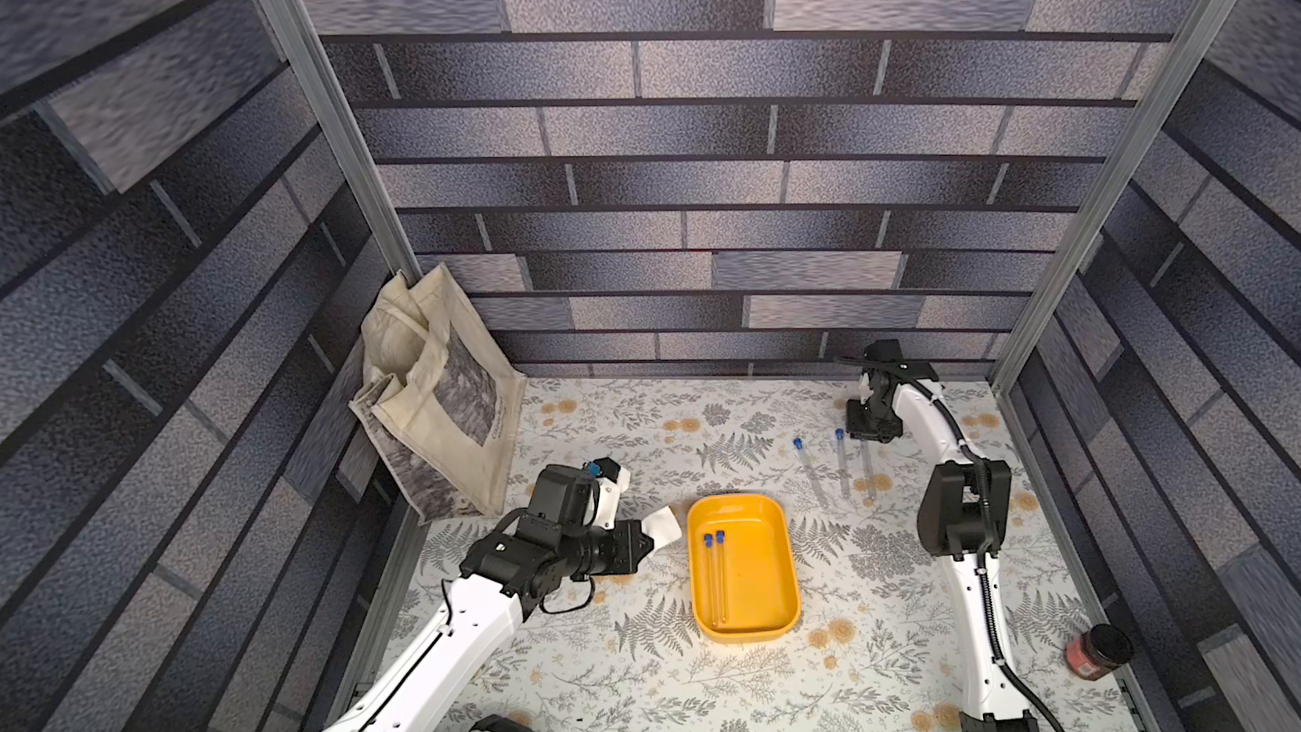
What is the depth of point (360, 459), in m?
0.928
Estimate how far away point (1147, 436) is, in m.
0.855
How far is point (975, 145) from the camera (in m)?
0.903
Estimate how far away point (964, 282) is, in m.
1.097
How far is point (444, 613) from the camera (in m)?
0.503
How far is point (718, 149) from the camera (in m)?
0.905
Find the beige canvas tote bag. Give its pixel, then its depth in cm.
(439, 400), 91.9 cm
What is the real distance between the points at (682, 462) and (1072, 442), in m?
0.720
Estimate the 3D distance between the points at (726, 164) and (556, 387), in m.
0.580
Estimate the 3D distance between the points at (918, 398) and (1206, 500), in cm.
39.2
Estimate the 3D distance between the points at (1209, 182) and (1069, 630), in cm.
66.5
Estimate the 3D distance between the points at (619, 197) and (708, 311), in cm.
28.5
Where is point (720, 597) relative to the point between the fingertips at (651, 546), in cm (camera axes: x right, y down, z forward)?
10.1, 10.6, 12.0
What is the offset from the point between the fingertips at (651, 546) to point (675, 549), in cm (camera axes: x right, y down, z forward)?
2.5, 4.1, 18.4
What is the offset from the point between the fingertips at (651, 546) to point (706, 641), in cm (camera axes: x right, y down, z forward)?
7.7, 16.3, 8.1
